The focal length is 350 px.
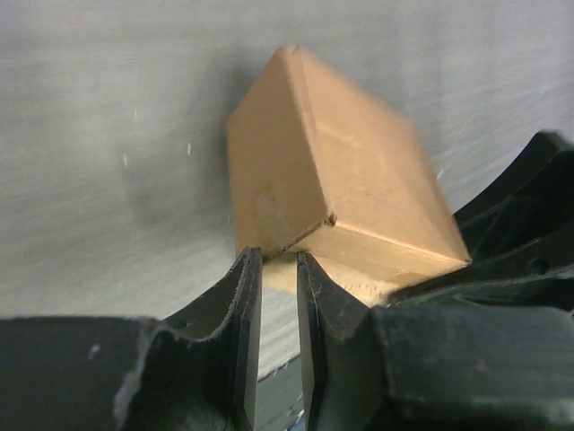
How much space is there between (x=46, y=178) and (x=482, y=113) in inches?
15.58

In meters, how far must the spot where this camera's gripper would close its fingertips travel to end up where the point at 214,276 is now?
0.09

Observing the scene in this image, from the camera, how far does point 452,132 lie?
0.35 m

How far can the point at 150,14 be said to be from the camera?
0.580ft

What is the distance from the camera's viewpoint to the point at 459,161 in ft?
1.19

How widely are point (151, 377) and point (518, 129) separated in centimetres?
50.7

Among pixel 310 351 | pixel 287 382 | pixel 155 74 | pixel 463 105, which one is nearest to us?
pixel 310 351

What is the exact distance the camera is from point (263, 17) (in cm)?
21.2

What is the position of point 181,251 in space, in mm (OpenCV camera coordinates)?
(-63, 20, 208)

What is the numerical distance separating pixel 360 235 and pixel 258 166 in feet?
0.20

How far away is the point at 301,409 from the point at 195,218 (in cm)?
18.9

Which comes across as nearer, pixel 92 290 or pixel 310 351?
pixel 310 351

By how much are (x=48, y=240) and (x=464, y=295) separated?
8.50 inches

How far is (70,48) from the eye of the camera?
0.16 m

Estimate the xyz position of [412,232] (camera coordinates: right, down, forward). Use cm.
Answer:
(5.7, 0.7, 16.1)

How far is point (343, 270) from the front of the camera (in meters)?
0.17

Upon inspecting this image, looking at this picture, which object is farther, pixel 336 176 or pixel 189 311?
pixel 336 176

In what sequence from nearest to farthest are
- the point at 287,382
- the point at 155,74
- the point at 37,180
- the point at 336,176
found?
the point at 336,176
the point at 37,180
the point at 155,74
the point at 287,382

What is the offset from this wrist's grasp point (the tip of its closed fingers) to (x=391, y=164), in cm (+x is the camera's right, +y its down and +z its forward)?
(5.7, -4.5, 3.2)

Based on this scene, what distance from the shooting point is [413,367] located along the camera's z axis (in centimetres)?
3.2

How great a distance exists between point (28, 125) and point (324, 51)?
0.18 meters

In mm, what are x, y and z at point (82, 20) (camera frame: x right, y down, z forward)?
(-95, -91, 161)

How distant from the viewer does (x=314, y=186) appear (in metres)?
0.13

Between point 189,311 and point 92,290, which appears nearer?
point 189,311

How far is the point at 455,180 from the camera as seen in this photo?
0.36 metres

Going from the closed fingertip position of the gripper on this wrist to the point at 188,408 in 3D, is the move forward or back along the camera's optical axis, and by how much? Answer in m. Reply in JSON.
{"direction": "back", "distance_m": 0.101}

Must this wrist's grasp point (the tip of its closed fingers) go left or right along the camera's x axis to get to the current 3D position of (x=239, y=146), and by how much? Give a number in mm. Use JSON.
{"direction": "left", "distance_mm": 22}
